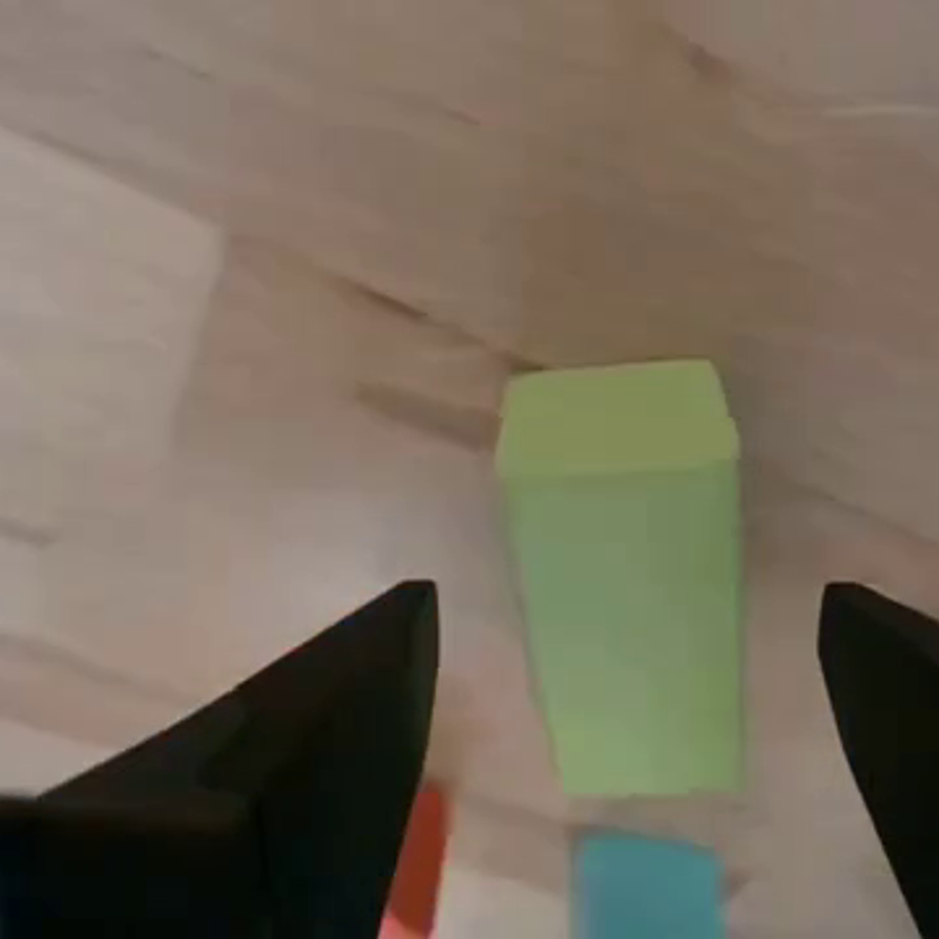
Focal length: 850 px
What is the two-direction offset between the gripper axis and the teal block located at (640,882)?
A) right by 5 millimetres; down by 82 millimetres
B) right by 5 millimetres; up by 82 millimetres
A
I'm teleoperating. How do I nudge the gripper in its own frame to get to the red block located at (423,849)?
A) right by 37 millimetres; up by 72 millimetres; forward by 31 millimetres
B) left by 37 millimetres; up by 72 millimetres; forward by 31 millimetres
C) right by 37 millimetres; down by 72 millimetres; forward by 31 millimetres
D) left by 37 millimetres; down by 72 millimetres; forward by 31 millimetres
D
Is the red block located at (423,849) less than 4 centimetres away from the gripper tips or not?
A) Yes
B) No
B
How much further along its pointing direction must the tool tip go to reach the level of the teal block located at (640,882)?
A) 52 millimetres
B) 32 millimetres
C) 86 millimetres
B
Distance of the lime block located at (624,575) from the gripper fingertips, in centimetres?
0.5 centimetres.
